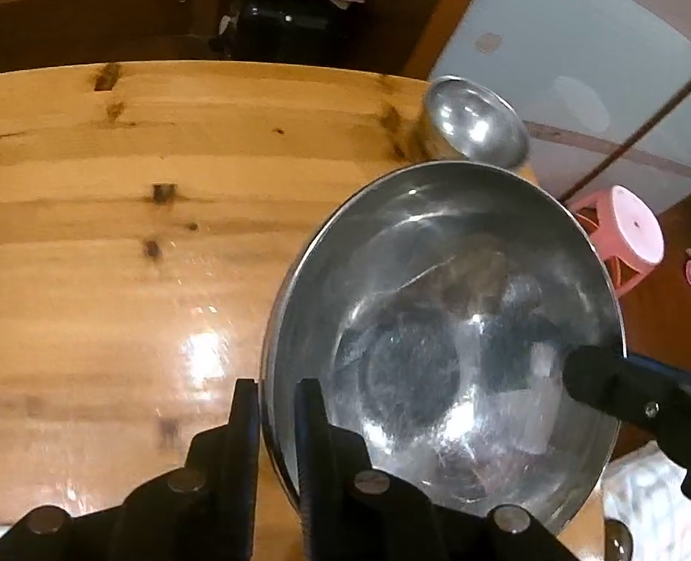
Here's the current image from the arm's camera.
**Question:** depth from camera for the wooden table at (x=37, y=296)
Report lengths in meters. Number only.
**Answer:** 0.270

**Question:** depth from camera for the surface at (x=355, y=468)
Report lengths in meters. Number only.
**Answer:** 0.084

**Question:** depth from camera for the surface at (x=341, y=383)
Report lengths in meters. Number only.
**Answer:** 0.132

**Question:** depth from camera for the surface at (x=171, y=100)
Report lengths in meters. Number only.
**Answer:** 0.362

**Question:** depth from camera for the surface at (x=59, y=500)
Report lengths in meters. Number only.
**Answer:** 0.229

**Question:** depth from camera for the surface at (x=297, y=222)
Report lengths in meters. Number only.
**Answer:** 0.353

